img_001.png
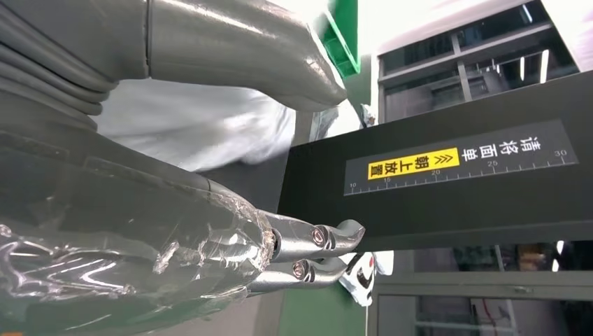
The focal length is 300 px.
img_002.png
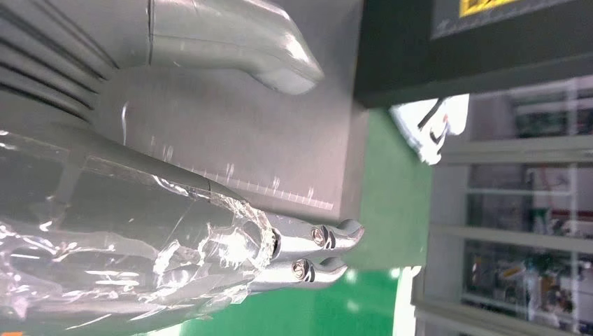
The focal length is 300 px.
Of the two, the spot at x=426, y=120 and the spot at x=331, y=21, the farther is the spot at x=426, y=120.
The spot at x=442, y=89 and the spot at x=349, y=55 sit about 9.7 centimetres from each other.
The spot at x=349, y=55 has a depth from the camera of 31.2 centimetres.
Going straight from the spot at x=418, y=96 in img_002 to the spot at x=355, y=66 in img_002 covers 7.2 centimetres.
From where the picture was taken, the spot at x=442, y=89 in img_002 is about 27.7 centimetres away.
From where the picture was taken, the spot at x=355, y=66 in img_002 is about 31.9 centimetres away.
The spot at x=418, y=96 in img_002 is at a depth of 29.5 centimetres.
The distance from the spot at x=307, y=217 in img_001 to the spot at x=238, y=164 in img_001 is 8.5 centimetres.
